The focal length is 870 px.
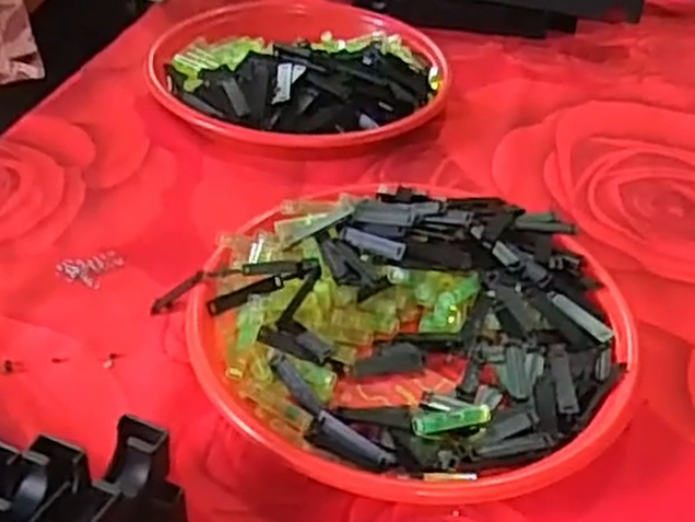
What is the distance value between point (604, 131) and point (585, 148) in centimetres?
3.5

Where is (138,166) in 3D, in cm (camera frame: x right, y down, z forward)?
(-15.7, -7.0, 65.1)

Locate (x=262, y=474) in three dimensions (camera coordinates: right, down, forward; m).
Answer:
(-0.043, 0.107, 0.440)

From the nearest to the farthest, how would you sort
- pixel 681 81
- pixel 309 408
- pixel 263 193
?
pixel 309 408 → pixel 263 193 → pixel 681 81

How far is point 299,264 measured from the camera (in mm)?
508

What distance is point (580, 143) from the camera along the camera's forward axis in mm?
708

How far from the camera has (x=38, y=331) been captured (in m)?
0.52

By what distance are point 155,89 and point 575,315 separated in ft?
1.27

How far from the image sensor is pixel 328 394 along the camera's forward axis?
0.47 m

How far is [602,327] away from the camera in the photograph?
1.664 feet

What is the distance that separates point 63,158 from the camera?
65.2 cm

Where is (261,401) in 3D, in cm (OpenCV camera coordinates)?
(-4.6, 7.5, 46.9)

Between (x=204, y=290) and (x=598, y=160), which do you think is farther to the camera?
(x=598, y=160)

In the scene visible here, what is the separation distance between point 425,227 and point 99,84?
0.35 m

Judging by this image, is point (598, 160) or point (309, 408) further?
point (598, 160)

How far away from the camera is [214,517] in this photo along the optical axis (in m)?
0.42

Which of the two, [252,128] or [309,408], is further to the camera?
[252,128]

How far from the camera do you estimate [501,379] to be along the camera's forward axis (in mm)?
491

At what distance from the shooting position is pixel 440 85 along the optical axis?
70.9 centimetres

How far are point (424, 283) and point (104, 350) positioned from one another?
19.3 centimetres

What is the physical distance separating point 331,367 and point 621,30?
571mm

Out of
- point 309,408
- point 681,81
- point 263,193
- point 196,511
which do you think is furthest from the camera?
point 681,81

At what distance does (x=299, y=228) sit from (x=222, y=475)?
0.17 meters
